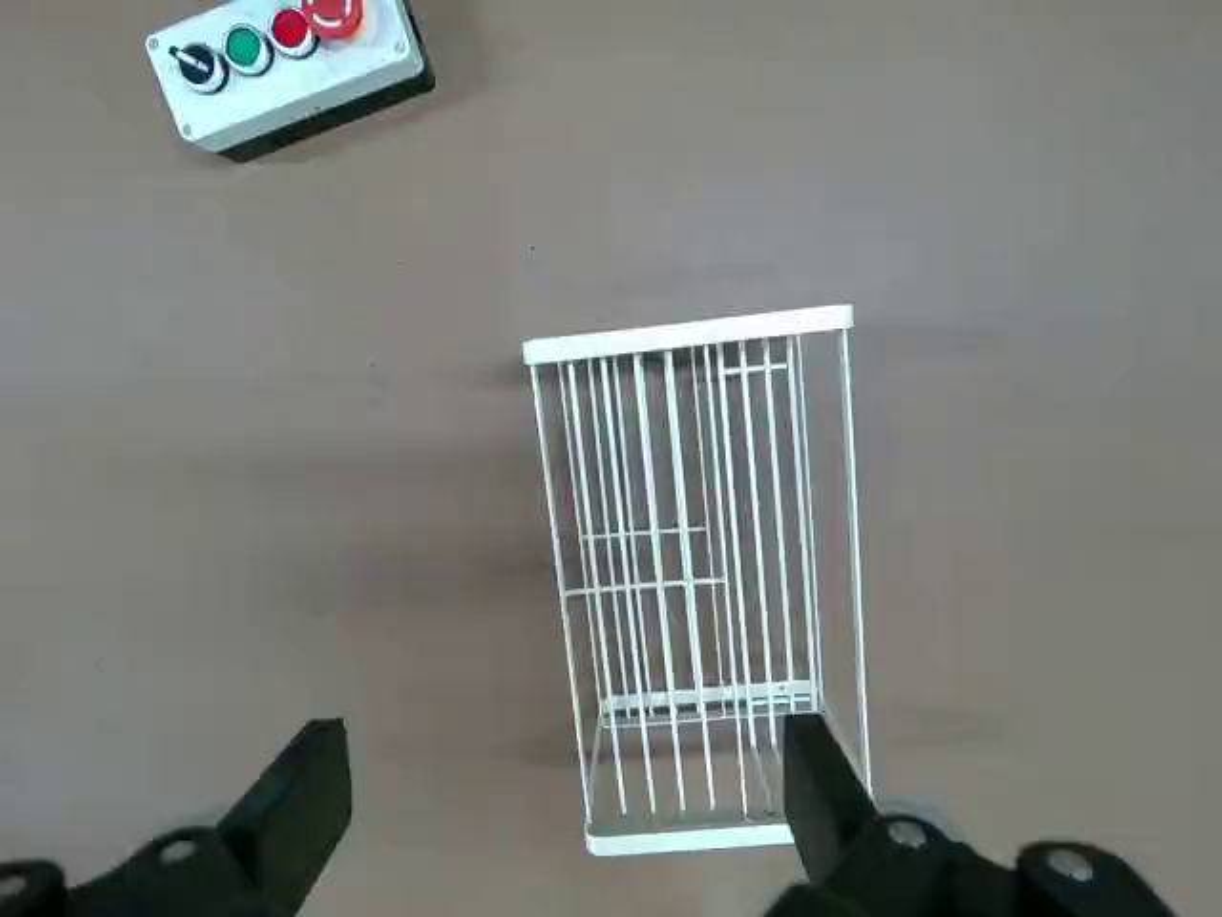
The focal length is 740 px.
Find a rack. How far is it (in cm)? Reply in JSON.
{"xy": [697, 575], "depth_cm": 59.6}
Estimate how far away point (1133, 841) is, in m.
0.614
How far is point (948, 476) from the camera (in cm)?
57.4
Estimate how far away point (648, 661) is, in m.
0.603
